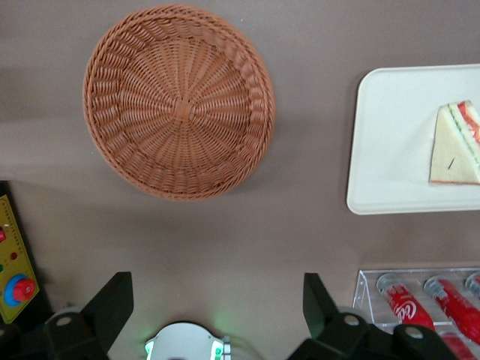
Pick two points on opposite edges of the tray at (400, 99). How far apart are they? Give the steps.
Physical size ≈ 26.9 cm
Opposite edges: (413, 67), (413, 211)
Apparent size = 211 − 67 = 144 px
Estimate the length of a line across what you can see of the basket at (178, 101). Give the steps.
Physical size ≈ 28.7 cm
Opposite edges: (83, 102), (274, 102)
Apparent size = 274 − 83 = 191 px
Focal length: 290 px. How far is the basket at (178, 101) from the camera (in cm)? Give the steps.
Depth = focal length × physical size ÷ apparent size = 290 × 28.7 ÷ 191 = 43.6 cm
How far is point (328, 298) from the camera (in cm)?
12.1
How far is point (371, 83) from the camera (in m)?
0.48
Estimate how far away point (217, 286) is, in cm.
64.6
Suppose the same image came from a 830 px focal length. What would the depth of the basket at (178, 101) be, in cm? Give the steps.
Depth = focal length × physical size ÷ apparent size = 830 × 28.7 ÷ 191 = 124.7 cm
